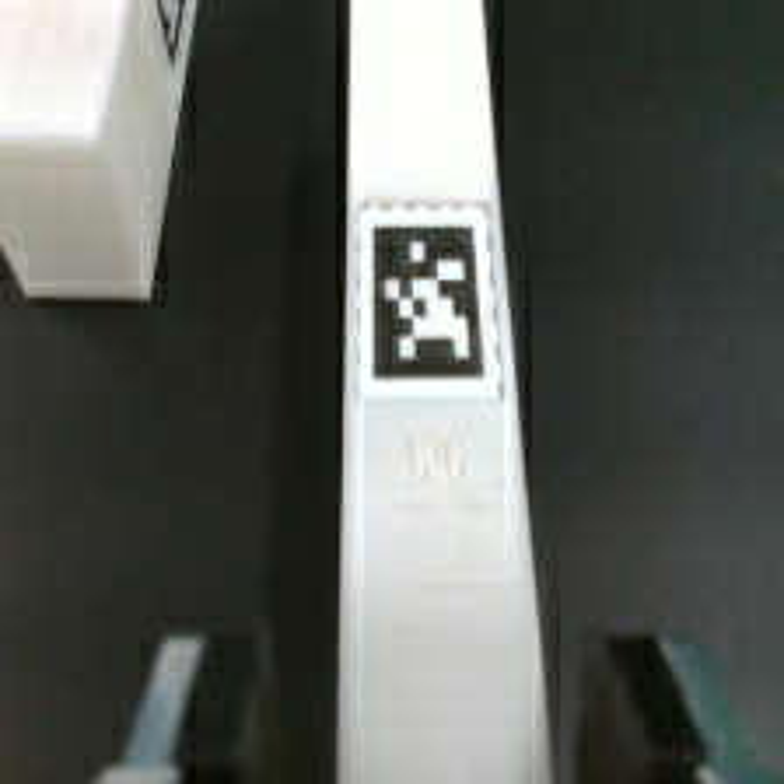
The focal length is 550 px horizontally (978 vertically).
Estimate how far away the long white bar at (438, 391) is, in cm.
9.5
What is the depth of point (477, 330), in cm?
9.9
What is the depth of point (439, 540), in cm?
8.7
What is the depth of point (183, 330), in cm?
13.4
